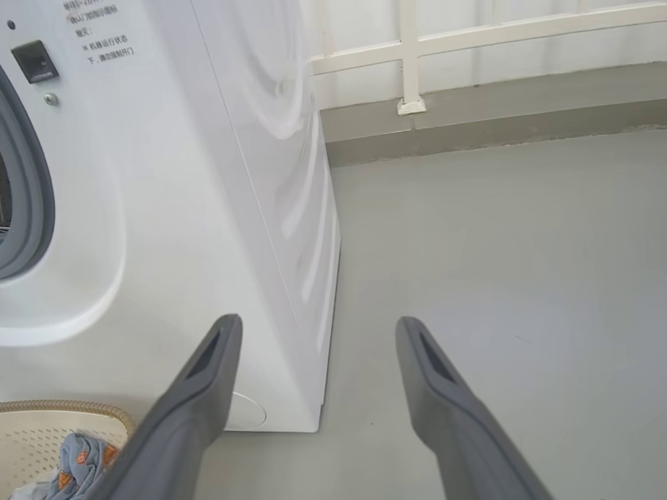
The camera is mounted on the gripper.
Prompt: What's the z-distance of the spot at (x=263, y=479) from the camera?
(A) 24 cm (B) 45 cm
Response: (B) 45 cm

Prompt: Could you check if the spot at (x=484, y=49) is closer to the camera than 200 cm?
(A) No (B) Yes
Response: (B) Yes

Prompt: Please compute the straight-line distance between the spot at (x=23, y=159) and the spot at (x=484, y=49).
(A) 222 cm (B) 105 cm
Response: (B) 105 cm

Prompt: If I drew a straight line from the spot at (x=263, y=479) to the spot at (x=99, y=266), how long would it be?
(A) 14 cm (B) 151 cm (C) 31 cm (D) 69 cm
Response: (C) 31 cm

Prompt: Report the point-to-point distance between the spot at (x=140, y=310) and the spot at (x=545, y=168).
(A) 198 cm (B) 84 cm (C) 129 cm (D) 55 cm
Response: (B) 84 cm

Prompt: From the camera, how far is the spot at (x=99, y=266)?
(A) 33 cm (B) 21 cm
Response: (A) 33 cm

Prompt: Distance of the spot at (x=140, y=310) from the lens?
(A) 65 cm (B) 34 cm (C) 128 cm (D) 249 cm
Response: (B) 34 cm

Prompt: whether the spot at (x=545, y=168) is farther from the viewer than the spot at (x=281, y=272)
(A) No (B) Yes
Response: (B) Yes

